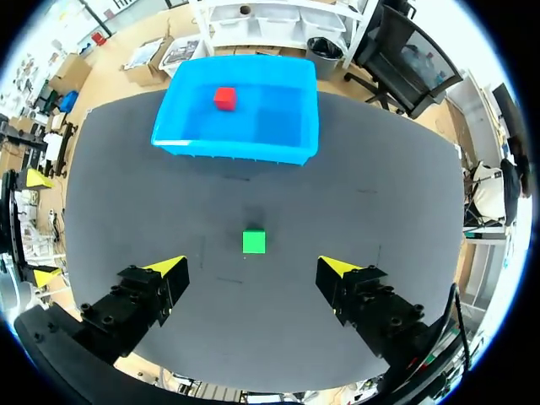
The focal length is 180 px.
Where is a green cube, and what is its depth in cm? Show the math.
Location: (254, 238)
Edges: (254, 229), (254, 253)
Span in pixels = 253 - 229 = 24 px
Actual span: about 3.2 cm
Distance from the camera = focal length * actual span / span in pixels = 180 * 3.2 / 24 = 24.0 cm
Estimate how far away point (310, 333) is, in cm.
24.0
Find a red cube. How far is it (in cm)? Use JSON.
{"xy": [225, 94], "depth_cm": 25.0}
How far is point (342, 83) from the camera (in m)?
1.035
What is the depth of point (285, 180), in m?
0.266
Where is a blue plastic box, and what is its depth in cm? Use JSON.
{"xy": [272, 126], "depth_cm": 27.3}
